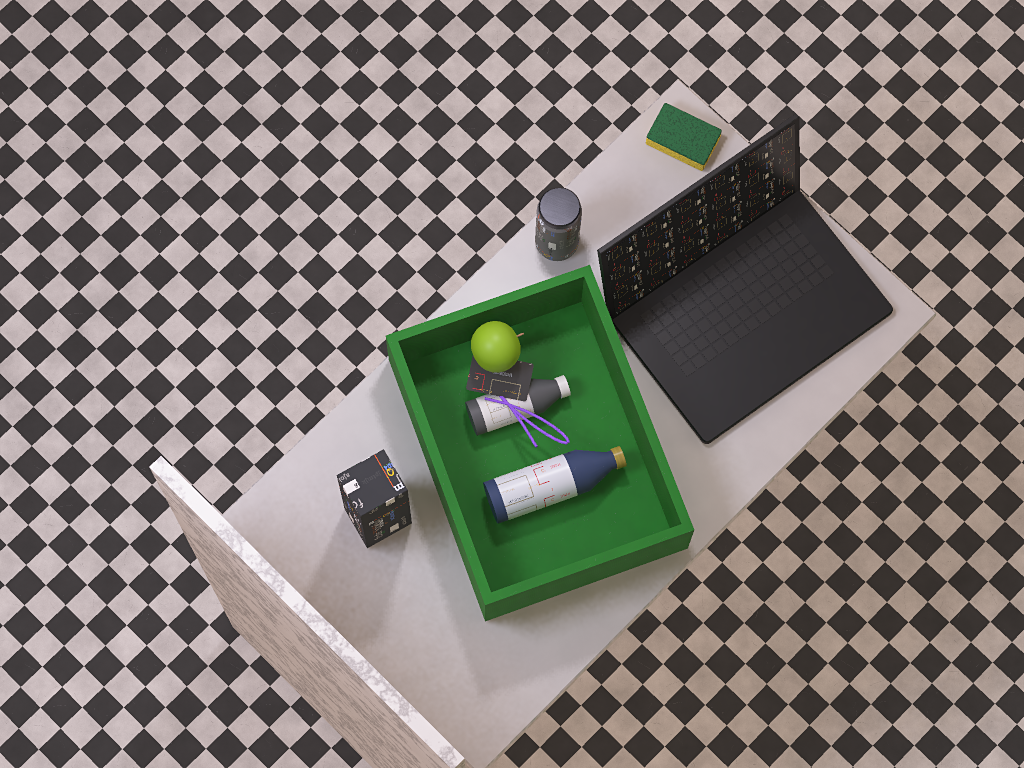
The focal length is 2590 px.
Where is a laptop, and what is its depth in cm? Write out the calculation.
Position in the image: (737, 287)
Edges: (637, 357), (828, 226)
Size in the image = √((828 − 637)² + (357 − 226)²) = 232 px
Real size ≈ 34.0 cm
Depth = focal length × real size ÷ size in the image = 2590 × 34.0 ÷ 232 = 379.6 cm
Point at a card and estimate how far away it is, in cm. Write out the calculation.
Position in the image: (501, 381)
Edges: (470, 371), (529, 382)
Size in the image = √((529 − 470)² + (382 − 371)²) = 60 px
Real size ≈ 8.3 cm
Depth = focal length × real size ÷ size in the image = 2590 × 8.3 ÷ 60 = 358.3 cm
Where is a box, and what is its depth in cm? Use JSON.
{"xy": [375, 498], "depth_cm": 340.8}
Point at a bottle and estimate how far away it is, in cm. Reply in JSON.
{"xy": [503, 415], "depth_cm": 359.9}
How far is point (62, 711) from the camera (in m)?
4.215
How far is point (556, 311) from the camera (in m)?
3.688
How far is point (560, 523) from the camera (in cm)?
360.4
